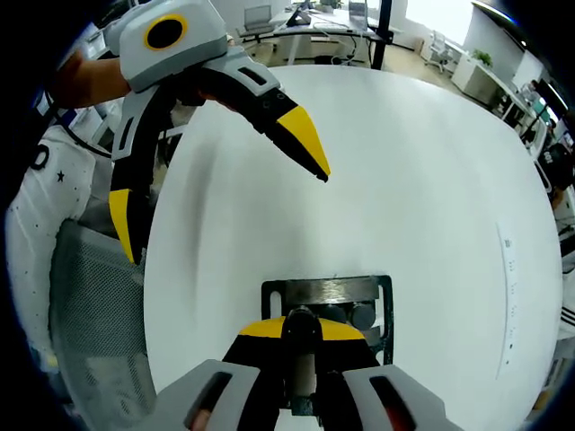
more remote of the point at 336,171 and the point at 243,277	the point at 336,171
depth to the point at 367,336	133 millimeters
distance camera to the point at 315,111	283 millimeters
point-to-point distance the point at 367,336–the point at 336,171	194 millimeters
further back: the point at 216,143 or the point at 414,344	the point at 216,143
